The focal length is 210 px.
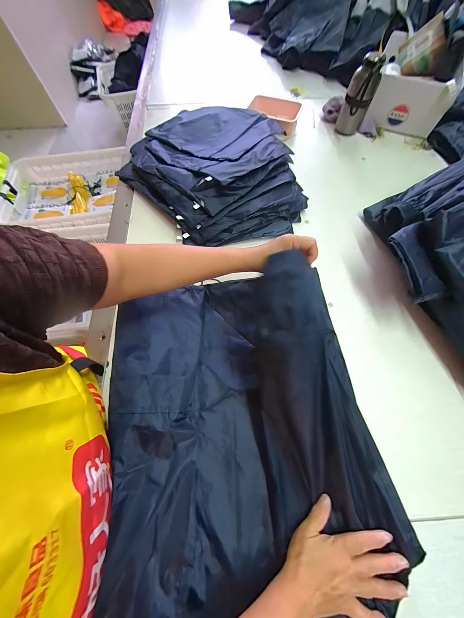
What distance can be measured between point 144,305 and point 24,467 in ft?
0.93

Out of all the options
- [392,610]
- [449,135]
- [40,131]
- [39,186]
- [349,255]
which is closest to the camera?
[392,610]

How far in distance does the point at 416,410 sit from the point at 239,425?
31.2 centimetres

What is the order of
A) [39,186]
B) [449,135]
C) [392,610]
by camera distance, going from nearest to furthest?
[392,610]
[449,135]
[39,186]

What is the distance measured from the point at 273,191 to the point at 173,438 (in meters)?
0.57

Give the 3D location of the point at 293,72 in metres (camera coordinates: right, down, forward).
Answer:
(0.271, -1.048, 0.936)

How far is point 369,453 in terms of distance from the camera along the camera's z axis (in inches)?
12.45

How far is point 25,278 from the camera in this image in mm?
181

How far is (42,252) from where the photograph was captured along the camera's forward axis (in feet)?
0.65

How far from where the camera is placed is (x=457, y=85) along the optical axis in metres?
0.59

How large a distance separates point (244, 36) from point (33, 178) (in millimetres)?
1492

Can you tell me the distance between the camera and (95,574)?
7.81 inches

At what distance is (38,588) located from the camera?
147mm

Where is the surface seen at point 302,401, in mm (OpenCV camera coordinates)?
(95, 124, 285)

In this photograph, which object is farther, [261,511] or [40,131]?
[40,131]

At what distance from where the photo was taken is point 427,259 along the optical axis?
367mm

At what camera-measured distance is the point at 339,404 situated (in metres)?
0.32

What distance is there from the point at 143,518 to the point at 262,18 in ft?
6.27

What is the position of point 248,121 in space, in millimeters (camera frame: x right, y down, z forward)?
(50, -582, 654)

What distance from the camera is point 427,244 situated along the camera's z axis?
0.37m

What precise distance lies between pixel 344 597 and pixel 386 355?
347mm

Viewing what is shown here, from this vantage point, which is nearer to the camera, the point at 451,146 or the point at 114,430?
the point at 114,430

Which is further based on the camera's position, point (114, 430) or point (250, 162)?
point (250, 162)
